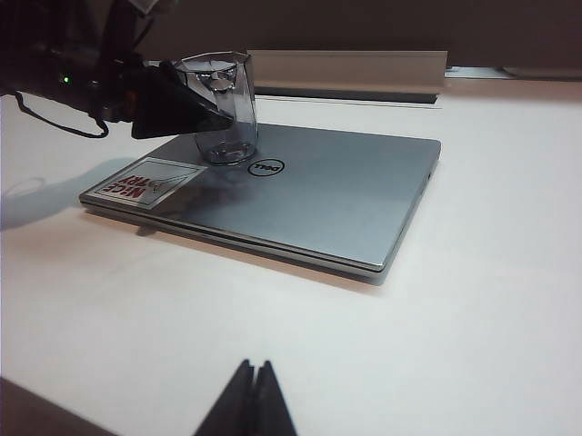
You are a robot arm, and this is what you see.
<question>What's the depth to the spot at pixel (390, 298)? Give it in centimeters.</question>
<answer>I'd estimate 29 centimeters.</answer>
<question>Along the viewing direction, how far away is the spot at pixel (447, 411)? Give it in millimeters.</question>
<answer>221 millimeters from the camera.</answer>
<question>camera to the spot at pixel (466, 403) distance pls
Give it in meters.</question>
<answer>It's about 0.22 meters away.</answer>
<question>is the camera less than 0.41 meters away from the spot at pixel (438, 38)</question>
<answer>no</answer>
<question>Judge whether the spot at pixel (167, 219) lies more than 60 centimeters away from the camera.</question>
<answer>no</answer>
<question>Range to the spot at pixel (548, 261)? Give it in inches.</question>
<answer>That's 12 inches.</answer>
